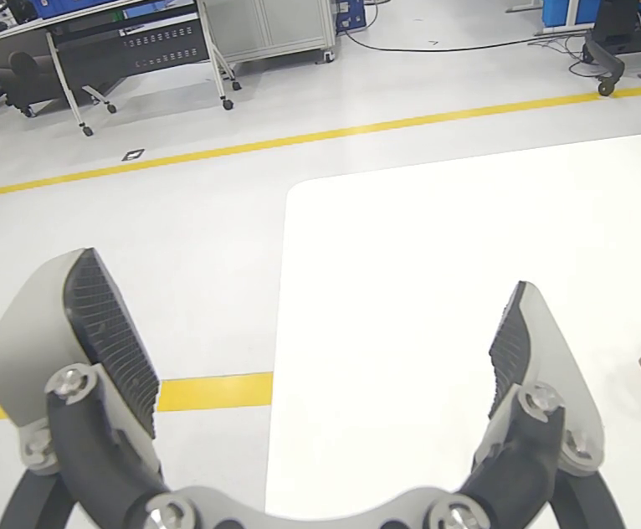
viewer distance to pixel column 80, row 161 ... 247 cm
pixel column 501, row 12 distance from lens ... 320 cm
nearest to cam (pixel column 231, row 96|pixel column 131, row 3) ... pixel column 131, row 3
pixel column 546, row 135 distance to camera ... 179 cm
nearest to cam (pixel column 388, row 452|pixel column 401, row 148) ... pixel column 388, row 452
